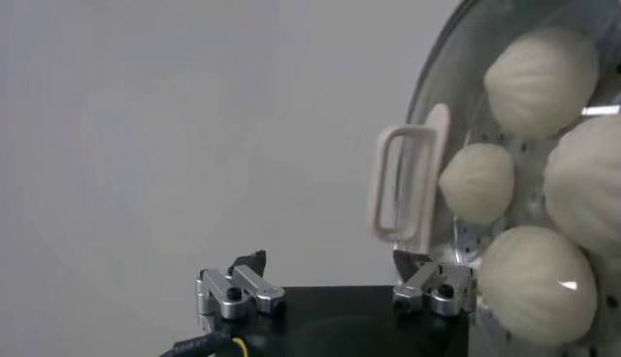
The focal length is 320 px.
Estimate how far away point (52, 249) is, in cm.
56.7
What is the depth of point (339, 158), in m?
0.56
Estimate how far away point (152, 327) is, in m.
0.58
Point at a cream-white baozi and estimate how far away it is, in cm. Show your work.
Position in the image: (541, 76)
Edges: (507, 49), (579, 113)
Size in the image = sqrt((579 - 507)**2 + (113 - 49)**2) = 96 px
Physical size ~ 6.6 cm
Distance = focal length * physical size / size in the image = 320 * 6.6 / 96 = 22.0 cm
